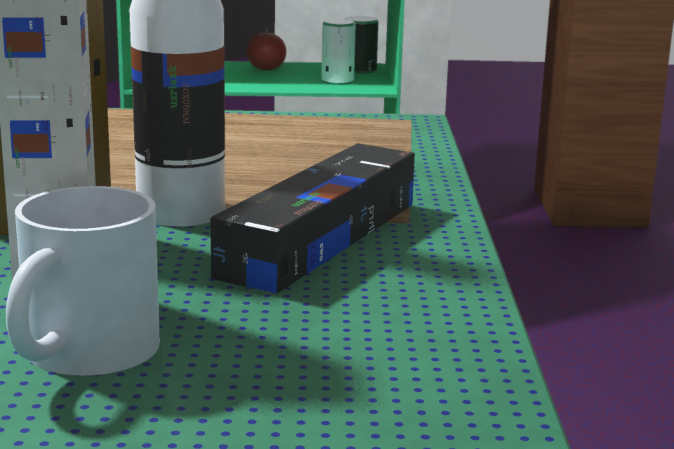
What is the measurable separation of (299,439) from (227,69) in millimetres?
2010

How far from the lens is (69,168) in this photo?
622 mm

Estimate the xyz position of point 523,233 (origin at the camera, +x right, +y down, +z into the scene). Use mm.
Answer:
(515, 26, 3266)

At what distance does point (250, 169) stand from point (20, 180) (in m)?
0.297

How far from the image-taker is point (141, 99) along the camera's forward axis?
759 millimetres

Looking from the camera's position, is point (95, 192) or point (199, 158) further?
point (199, 158)

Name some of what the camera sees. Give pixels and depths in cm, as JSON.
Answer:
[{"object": "mug", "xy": [85, 280], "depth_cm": 56.1}]

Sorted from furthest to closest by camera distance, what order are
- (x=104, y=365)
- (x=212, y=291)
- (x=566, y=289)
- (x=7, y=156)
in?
(x=566, y=289) → (x=212, y=291) → (x=7, y=156) → (x=104, y=365)

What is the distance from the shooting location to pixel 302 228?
688mm

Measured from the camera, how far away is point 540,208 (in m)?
3.479

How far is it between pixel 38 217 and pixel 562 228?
111.34 inches

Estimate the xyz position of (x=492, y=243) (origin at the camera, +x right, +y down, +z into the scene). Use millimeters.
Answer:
(101, 12, 765)

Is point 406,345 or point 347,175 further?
point 347,175

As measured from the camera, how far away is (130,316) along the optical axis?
1.895 ft

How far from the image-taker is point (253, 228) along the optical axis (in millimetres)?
669

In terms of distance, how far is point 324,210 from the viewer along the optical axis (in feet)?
2.326

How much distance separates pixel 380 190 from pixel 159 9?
18.3 centimetres

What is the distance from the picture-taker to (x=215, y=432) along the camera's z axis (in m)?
0.528
